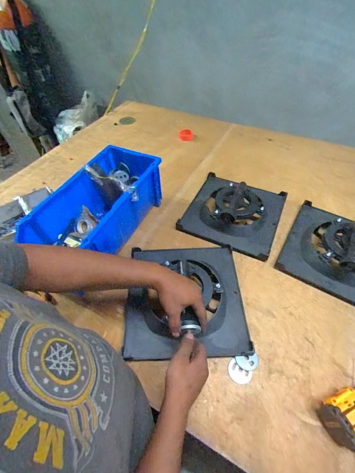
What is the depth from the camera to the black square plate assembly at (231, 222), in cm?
74.2
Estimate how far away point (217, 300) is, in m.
0.524
